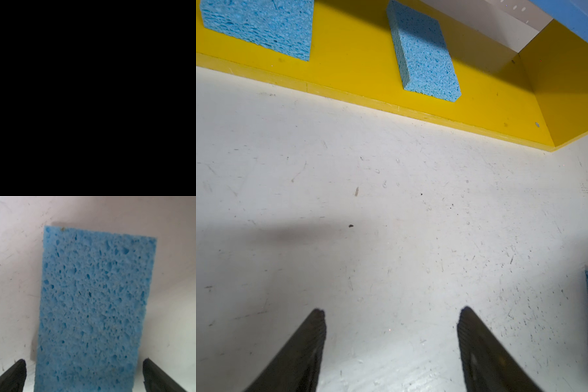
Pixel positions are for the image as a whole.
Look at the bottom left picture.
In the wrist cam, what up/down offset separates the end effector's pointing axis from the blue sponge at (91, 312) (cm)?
up: 4.3
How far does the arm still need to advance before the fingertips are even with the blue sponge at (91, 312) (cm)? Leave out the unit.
0.7
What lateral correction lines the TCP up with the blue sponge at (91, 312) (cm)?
right: 0.5
